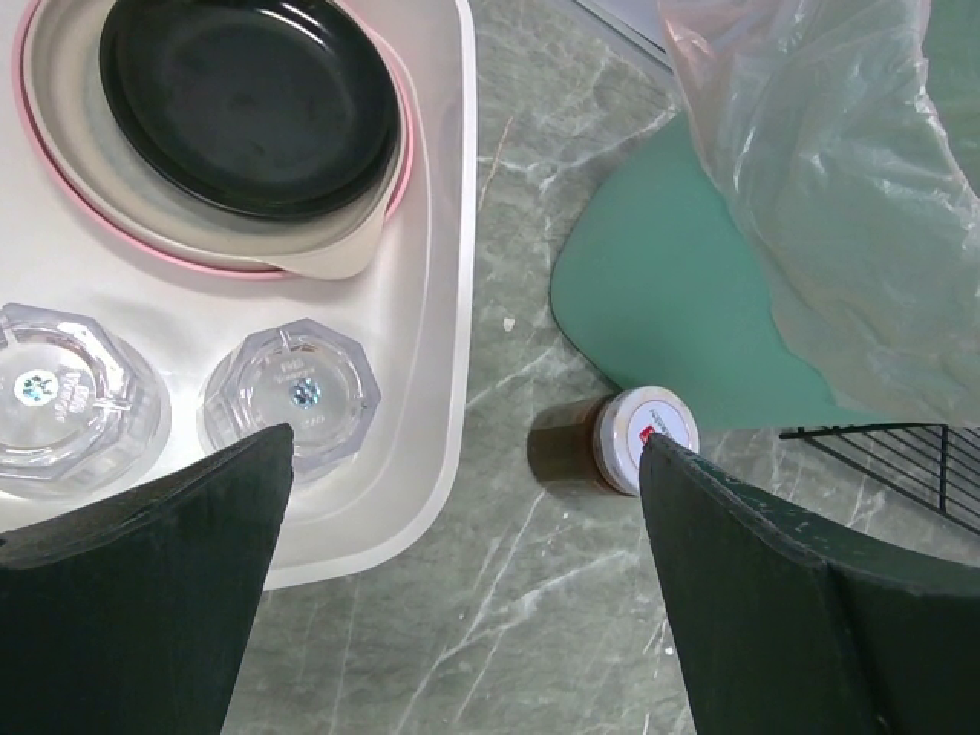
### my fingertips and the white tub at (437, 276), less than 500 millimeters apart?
Yes

